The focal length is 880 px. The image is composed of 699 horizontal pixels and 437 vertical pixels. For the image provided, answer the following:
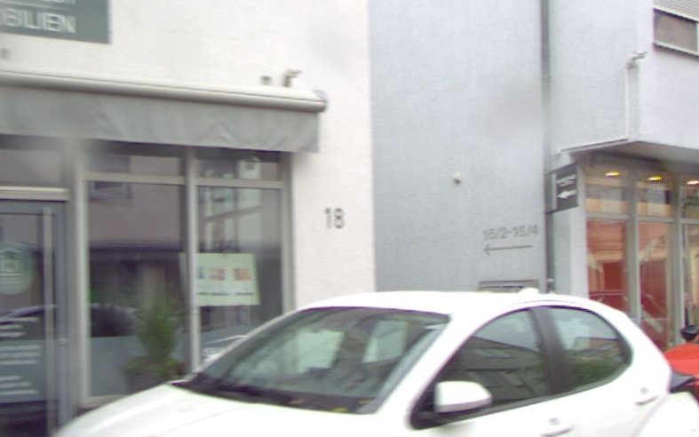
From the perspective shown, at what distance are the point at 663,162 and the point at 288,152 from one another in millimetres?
6282

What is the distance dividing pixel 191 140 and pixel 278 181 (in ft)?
3.83

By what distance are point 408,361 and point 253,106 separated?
185 inches

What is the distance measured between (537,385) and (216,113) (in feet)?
14.2

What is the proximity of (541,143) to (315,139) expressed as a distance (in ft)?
16.1

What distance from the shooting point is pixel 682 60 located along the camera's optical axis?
1226 centimetres

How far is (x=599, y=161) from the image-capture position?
1229 cm

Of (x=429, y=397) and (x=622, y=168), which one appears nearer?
(x=429, y=397)

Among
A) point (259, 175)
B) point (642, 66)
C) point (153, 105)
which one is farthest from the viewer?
point (642, 66)

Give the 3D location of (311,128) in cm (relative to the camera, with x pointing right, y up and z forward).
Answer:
(-40, 82, 855)

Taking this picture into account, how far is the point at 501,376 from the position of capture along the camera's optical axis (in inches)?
187

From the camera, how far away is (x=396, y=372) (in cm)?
388

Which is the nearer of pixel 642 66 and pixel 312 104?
pixel 312 104

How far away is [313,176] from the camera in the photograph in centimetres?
879

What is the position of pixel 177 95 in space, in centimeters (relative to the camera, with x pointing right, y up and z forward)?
(-153, 105, 774)

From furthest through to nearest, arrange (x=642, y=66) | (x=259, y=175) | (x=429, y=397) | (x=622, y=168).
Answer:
1. (x=622, y=168)
2. (x=642, y=66)
3. (x=259, y=175)
4. (x=429, y=397)

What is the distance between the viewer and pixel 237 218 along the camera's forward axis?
36.4 ft

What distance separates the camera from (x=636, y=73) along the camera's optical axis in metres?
11.7

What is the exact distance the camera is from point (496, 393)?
4722 millimetres

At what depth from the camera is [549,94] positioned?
40.3 feet

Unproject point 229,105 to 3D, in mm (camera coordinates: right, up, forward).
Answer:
(-1105, 989, 8024)

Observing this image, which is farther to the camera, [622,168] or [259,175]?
[622,168]

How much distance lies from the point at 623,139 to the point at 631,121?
0.22 metres
